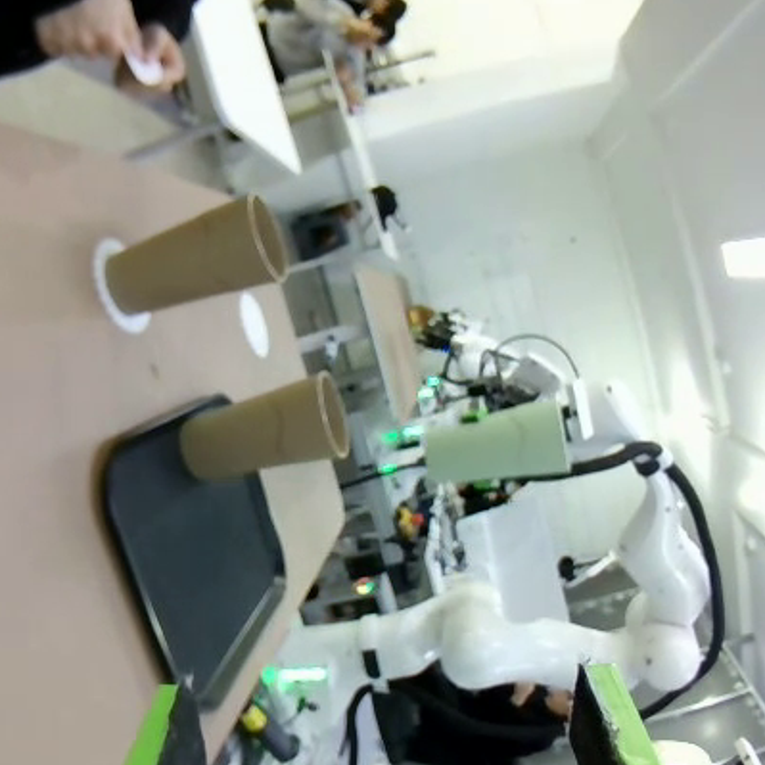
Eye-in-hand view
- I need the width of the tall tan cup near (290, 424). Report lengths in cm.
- 6.7 cm
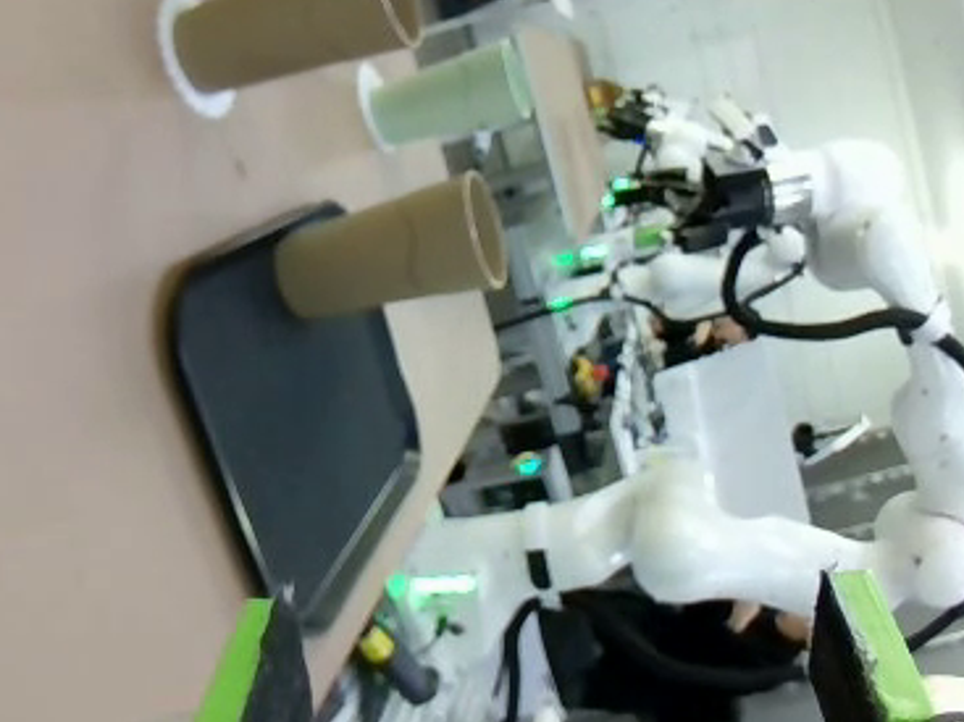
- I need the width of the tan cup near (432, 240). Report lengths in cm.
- 6.5 cm
